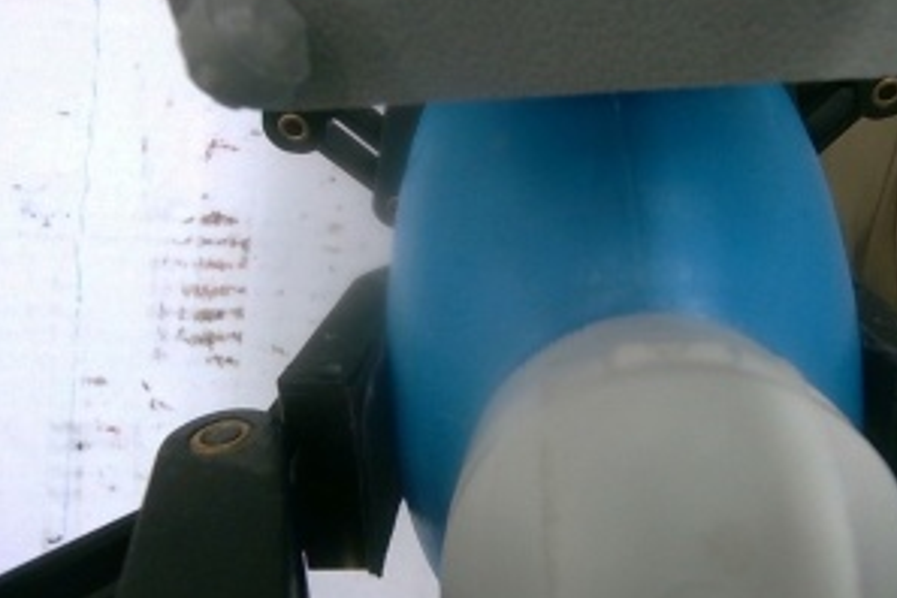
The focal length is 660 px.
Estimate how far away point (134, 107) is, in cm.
30.4
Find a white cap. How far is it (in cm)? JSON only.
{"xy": [678, 499], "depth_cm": 4.9}
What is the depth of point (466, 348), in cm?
7.3
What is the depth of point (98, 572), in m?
0.064
